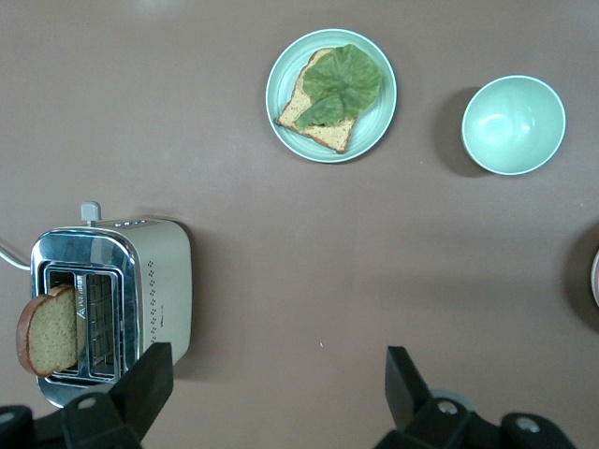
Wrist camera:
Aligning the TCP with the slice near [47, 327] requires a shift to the left.
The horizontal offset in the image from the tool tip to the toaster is 20.9 cm to the left.
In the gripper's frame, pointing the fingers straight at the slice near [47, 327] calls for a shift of 30.8 cm to the left and 8.6 cm down.
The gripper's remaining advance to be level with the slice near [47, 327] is 27.6 cm.
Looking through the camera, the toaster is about 45.2 cm away.
